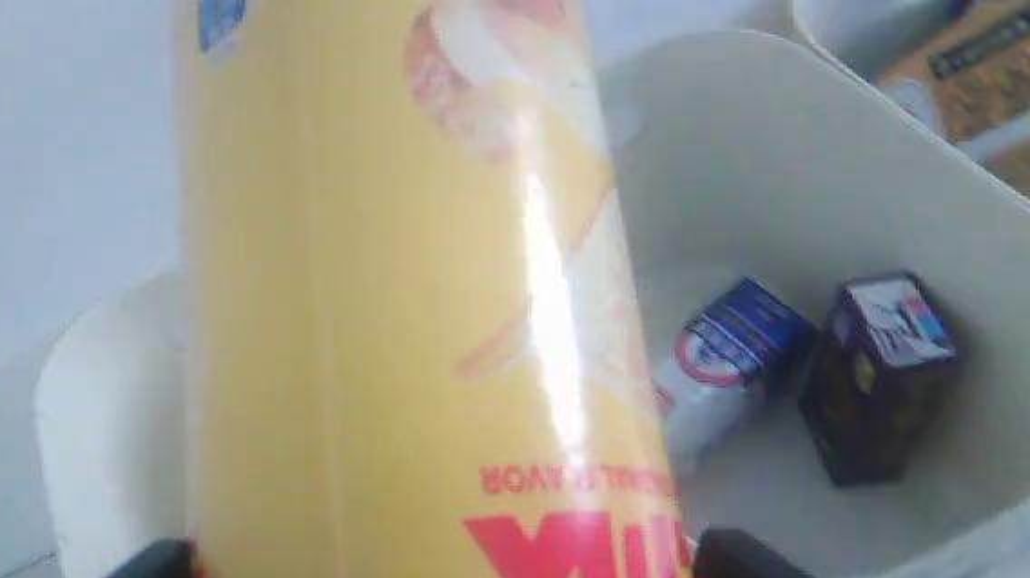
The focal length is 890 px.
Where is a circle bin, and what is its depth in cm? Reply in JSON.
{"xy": [737, 185], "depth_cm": 44.4}
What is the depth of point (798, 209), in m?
0.42
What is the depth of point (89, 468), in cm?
35.8
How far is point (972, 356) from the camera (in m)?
0.36
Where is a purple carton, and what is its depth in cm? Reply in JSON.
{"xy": [887, 357], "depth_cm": 35.6}
